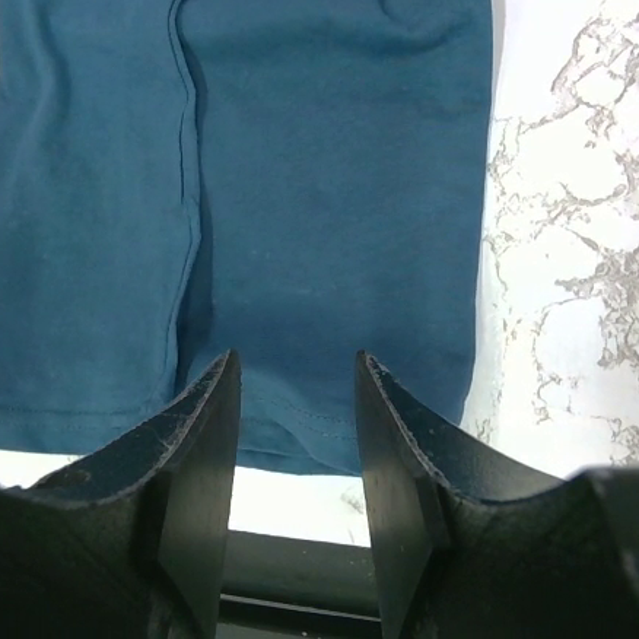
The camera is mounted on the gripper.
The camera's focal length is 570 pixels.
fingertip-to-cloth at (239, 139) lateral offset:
left: 25 millimeters
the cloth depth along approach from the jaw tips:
128 millimeters
